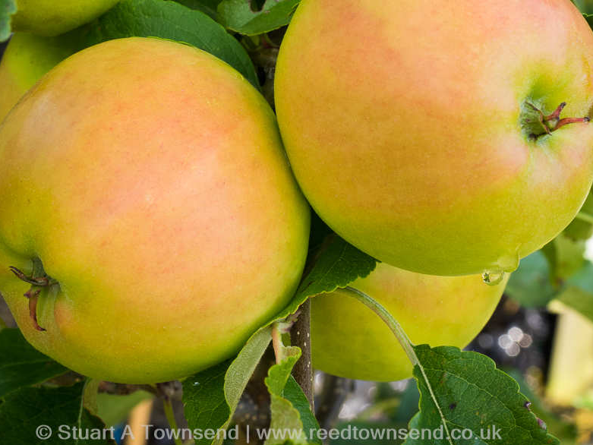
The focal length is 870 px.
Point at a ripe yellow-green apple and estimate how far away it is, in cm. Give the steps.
Location: (140, 211)
Endpoints: (124, 41), (158, 381)
Size in pixels = sqrt((158 - 124)**2 + (381 - 41)**2) = 342 px
Actual size ~ 7.3 cm
Distance from the camera = focal length * actual size / size in pixels = 870 * 7.3 / 342 = 18.6 cm
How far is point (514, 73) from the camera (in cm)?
17.0
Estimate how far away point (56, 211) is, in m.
0.181
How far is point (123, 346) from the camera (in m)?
0.184
